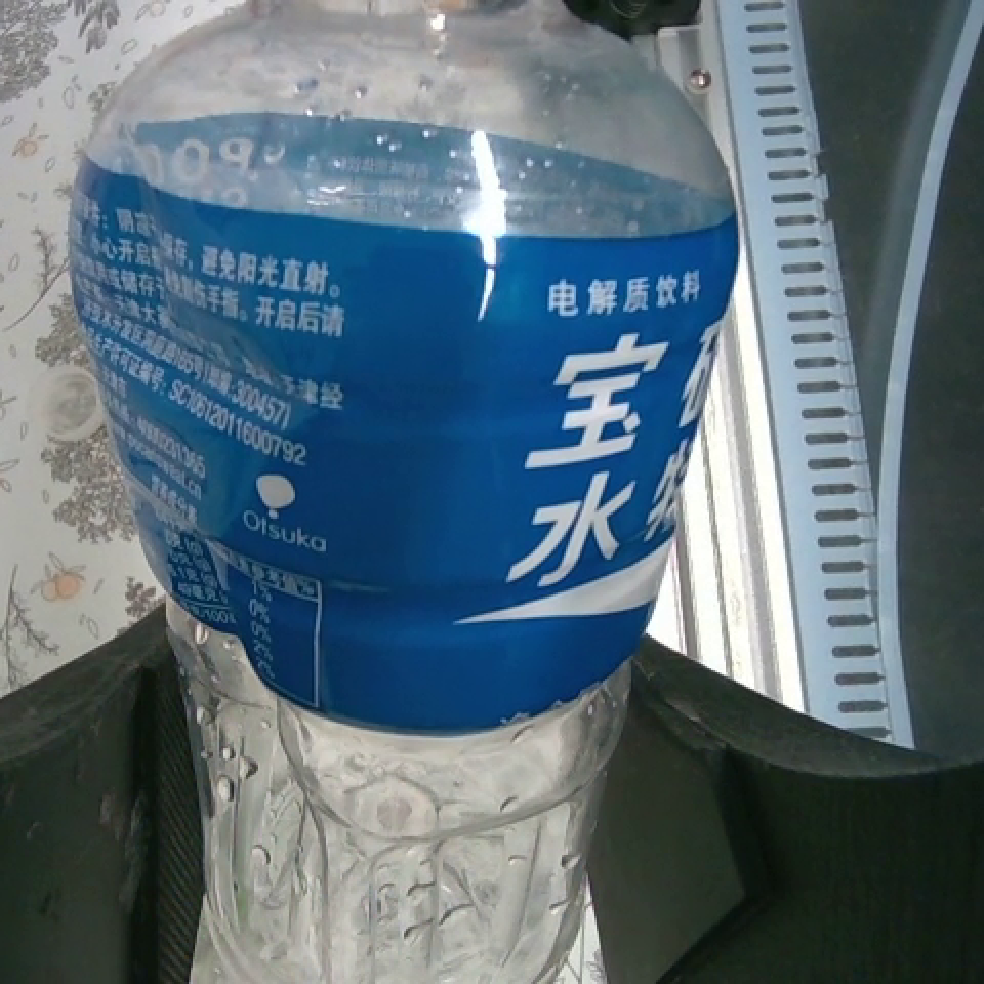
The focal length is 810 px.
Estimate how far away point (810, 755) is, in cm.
7.0
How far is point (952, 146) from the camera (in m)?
0.360
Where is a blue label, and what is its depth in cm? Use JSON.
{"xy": [415, 411], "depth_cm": 5.7}
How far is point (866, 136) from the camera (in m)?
0.363
